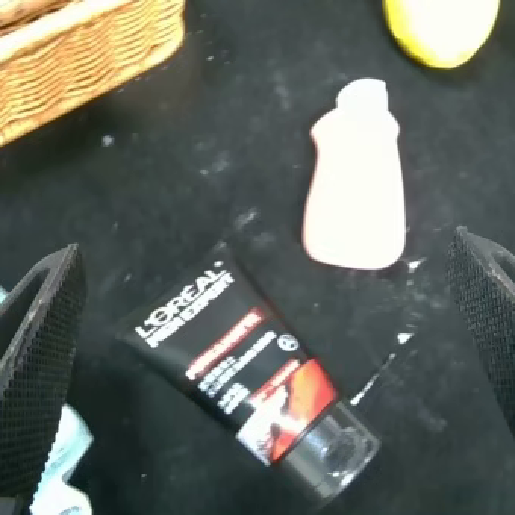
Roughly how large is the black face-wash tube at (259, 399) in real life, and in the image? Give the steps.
Physical span: about 12.1 cm
Edges: (171, 291), (336, 494)
Apparent span = sqrt((336 - 171)^2 + (494 - 291)^2) = 262 px
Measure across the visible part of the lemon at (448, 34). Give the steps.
Physical span: about 5.9 cm
Edges: (393, 34), (488, 34)
Apparent span = 488 - 393 = 95 px
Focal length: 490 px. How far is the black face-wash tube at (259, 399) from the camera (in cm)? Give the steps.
Depth = focal length * physical span / apparent span = 490 * 12.1 / 262 = 22.6 cm
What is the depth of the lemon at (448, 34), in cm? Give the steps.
Depth = focal length * physical span / apparent span = 490 * 5.9 / 95 = 30.4 cm
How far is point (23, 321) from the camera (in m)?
0.090
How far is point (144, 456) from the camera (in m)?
0.232
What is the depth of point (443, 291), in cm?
29.1
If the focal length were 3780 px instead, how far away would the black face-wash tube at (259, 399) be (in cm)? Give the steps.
Depth = focal length * physical span / apparent span = 3780 * 12.1 / 262 = 174.6 cm
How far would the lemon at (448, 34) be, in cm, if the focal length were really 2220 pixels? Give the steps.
Depth = focal length * physical span / apparent span = 2220 * 5.9 / 95 = 137.9 cm
